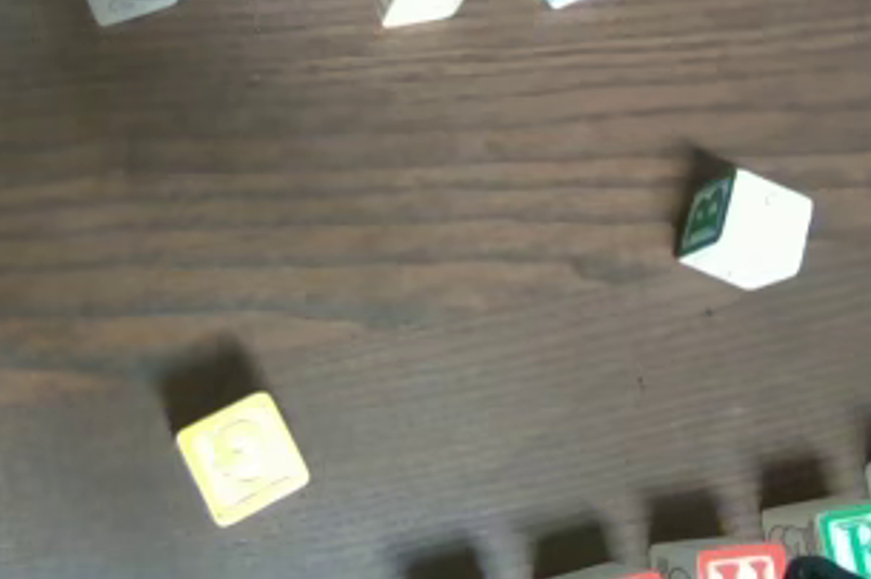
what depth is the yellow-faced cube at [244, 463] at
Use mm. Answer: Roughly 269 millimeters.
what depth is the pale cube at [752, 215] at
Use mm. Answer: Roughly 314 millimeters.
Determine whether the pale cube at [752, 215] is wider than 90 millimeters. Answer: no
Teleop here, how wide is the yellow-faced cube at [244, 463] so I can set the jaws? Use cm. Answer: 3.0 centimeters wide.
